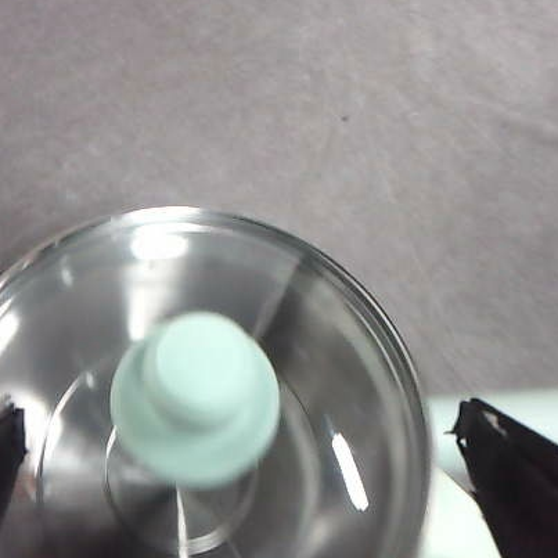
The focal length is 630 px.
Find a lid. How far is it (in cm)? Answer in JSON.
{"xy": [344, 355], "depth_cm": 23.0}
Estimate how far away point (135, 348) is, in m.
0.187
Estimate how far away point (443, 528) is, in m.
0.277
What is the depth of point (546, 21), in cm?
59.2
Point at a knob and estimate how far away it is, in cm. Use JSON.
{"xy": [194, 396], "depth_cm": 16.5}
